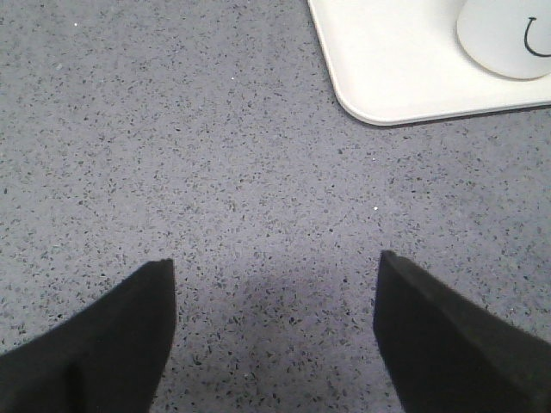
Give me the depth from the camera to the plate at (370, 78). 325 mm
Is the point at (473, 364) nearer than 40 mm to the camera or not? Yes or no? no
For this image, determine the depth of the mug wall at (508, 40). 321 mm
